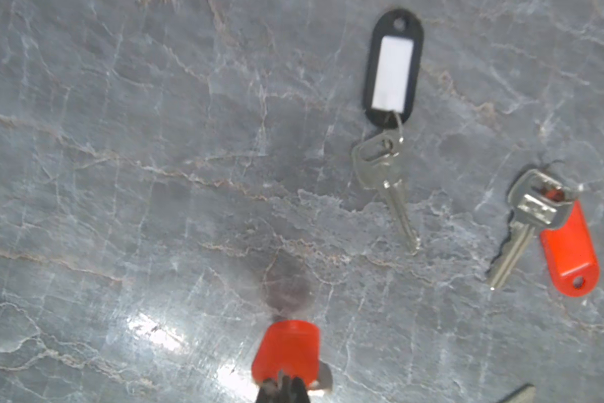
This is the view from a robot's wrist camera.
To find the red-tagged key at pixel x=570, y=250 in a copy of this photo flipped top-to-bottom, should you look on the right or left?
right
With x increasing rightward in the image, would sorting the list [the black tag at pixel x=399, y=25, the red-tagged key at pixel x=570, y=250] by descending x leave it unchanged?
no
Treating the picture as a map oriented with north at the top, which is further south: the red-tagged key at pixel x=570, y=250 or the black tag at pixel x=399, y=25?
the red-tagged key
